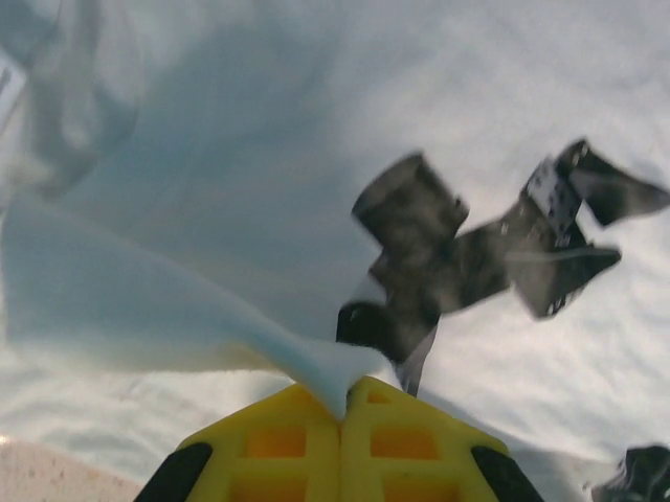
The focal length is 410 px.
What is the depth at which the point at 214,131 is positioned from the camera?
152 mm

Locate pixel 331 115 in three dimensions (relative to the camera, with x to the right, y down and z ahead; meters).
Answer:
(-0.001, -0.051, 0.153)

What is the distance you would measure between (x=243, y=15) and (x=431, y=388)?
7.07 inches

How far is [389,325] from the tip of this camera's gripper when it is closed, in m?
0.10

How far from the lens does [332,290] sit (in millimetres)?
177

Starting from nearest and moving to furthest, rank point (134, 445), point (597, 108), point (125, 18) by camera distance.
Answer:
point (125, 18) < point (597, 108) < point (134, 445)

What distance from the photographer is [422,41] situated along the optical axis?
0.15m

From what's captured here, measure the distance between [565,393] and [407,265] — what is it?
0.12 meters

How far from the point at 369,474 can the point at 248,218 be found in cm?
12.3

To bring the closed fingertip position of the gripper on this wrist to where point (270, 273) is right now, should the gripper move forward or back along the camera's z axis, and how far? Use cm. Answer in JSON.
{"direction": "forward", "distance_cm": 8.0}

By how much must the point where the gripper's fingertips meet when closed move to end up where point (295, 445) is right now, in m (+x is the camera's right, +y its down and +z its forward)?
(-0.008, 0.000, -0.023)

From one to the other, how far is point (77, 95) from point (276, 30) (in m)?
0.07

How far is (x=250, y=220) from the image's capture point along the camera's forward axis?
0.538 ft

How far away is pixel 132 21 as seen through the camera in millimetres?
138

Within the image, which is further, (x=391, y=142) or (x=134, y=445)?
(x=134, y=445)

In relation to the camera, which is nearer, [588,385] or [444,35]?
[444,35]

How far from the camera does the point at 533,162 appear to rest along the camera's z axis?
166 mm

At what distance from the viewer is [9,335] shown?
0.17 meters

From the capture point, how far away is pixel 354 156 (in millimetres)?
159

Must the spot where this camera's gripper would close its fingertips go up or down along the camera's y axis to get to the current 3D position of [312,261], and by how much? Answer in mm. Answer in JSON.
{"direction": "up", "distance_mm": 29}

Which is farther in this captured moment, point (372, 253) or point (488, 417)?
point (488, 417)

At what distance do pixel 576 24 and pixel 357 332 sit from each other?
149 millimetres

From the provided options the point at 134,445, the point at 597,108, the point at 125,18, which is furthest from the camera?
the point at 134,445

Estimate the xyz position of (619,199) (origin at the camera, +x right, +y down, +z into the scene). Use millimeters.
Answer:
(123, -22, 174)

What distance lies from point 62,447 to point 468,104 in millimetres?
240

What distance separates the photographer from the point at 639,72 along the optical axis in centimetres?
15.7

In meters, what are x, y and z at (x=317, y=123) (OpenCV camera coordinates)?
(-0.007, -0.048, 0.154)
